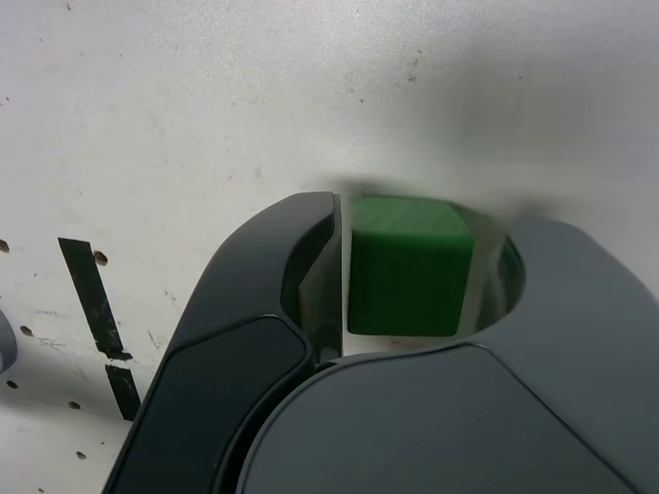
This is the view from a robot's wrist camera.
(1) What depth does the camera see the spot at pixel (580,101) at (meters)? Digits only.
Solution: 0.133
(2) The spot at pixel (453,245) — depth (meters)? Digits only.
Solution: 0.121
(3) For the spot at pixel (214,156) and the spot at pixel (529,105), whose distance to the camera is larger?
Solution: spot at pixel (214,156)
